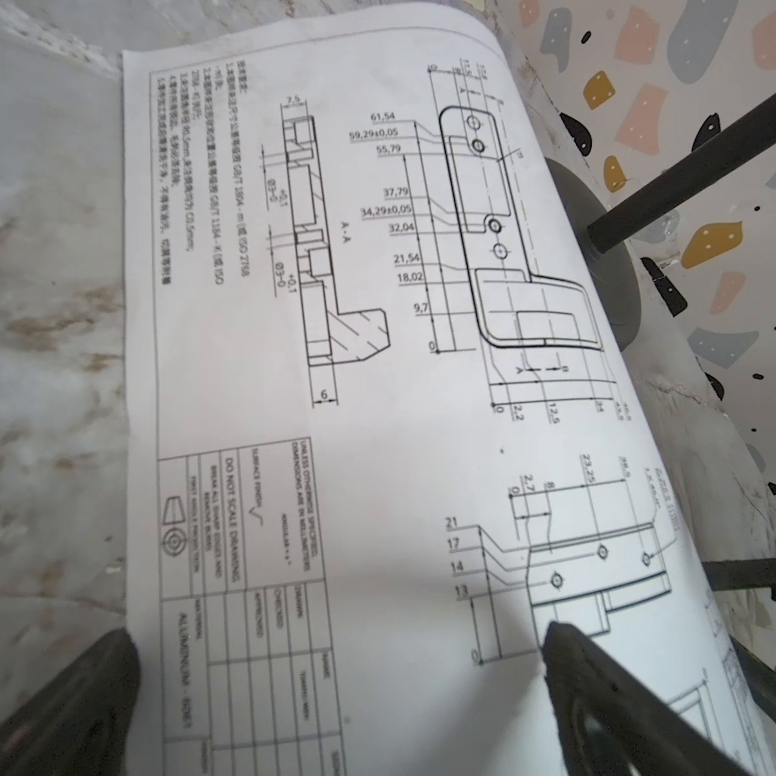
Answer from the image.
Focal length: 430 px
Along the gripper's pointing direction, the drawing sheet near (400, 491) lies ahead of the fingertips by 3 cm.
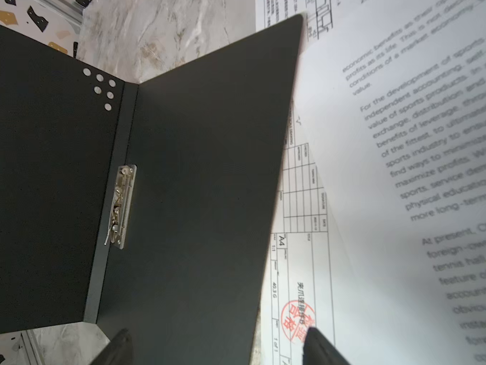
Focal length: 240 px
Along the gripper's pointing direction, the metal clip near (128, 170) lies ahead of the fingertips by 23 cm.
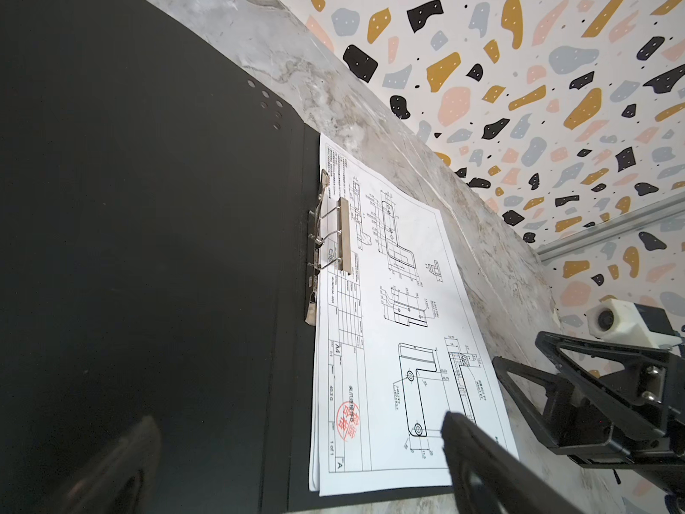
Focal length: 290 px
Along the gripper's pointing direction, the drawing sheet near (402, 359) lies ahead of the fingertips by 14 cm.
